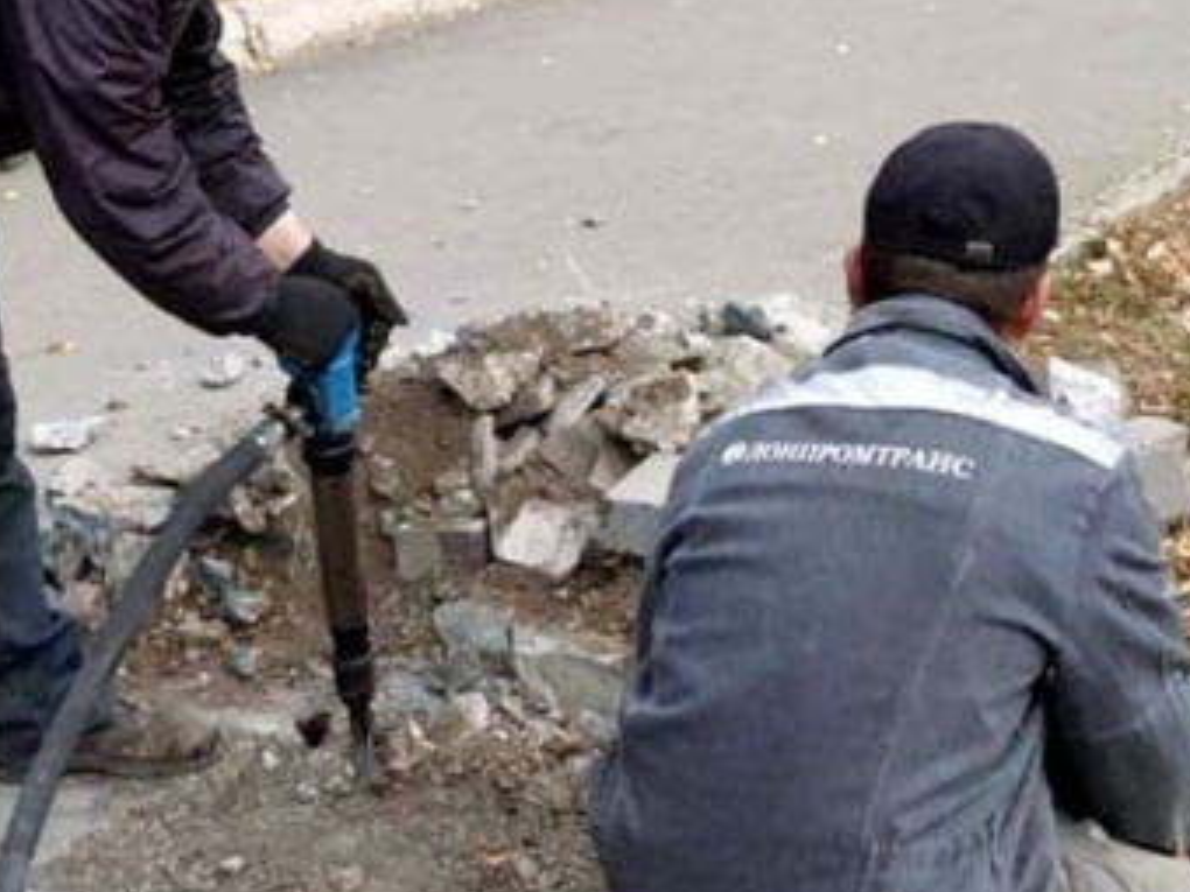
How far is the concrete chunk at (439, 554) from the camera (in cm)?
381.4
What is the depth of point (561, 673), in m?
3.443
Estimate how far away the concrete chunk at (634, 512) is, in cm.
360.9
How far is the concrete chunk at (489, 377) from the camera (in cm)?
402.7
